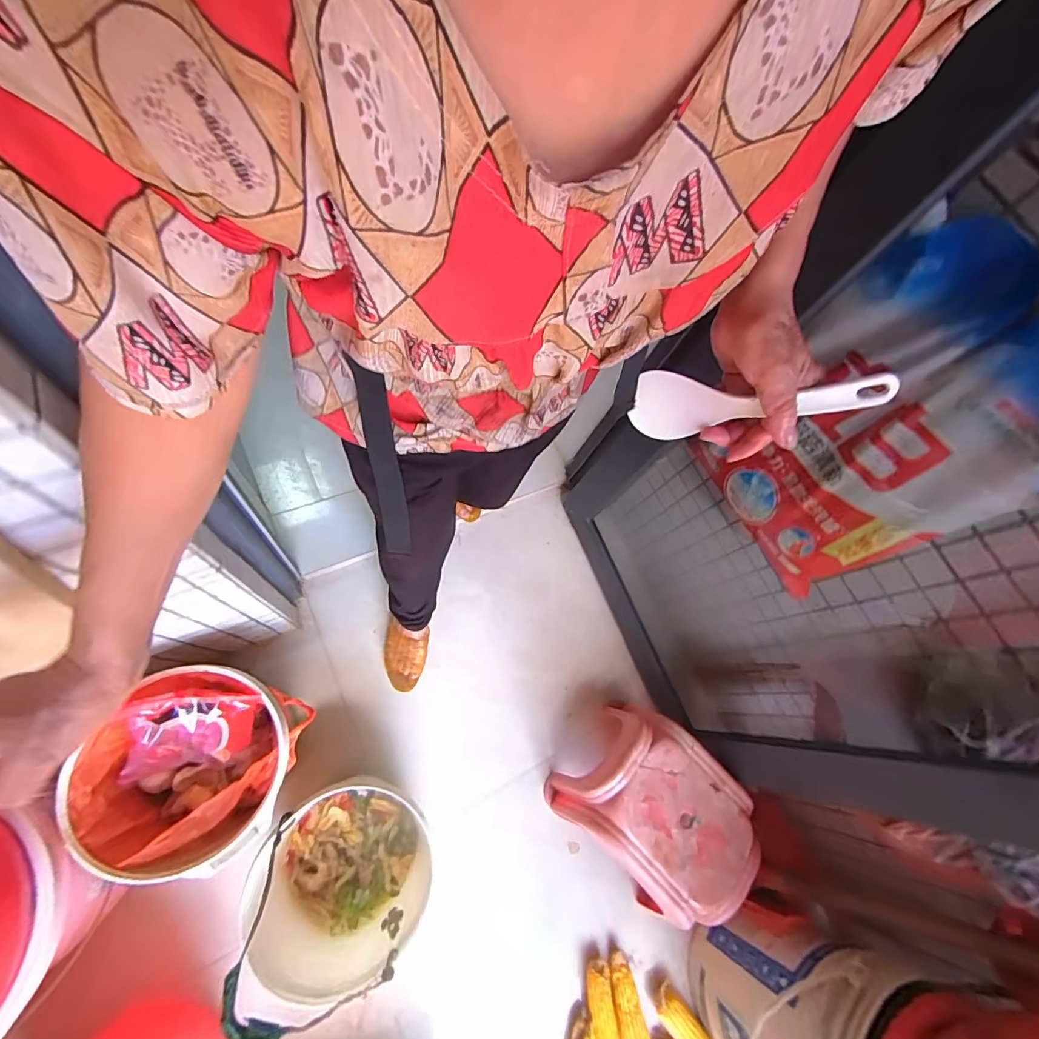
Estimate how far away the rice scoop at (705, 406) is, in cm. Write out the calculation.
Edge pixels: (633, 399), (888, 403)
Physical size ~ 20.5 cm
Apparent size = sqrt((888 - 633)**2 + (403 - 399)**2) = 255 px
Focal length ~ 460 px
Depth = focal length * physical size / apparent size = 460 * 20.5 / 255 = 37.0 cm
